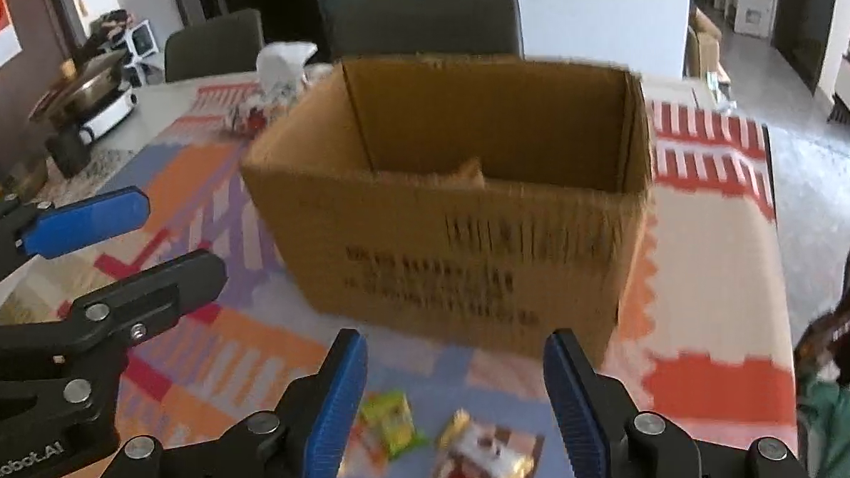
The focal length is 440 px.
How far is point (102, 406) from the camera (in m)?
0.07
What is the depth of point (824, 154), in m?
1.51
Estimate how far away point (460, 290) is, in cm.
24.9
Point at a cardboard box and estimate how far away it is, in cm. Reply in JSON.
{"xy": [521, 248], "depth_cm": 20.9}
